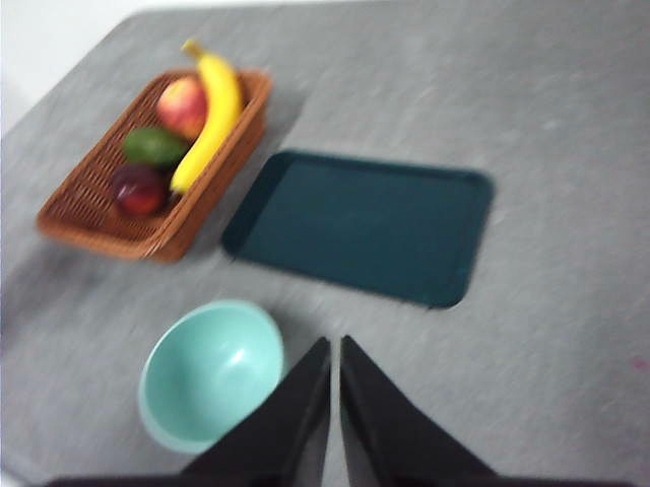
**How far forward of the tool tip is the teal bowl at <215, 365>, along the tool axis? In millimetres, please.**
233 mm.

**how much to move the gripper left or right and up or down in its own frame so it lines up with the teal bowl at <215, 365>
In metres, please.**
0.103 m left, 0.175 m down.

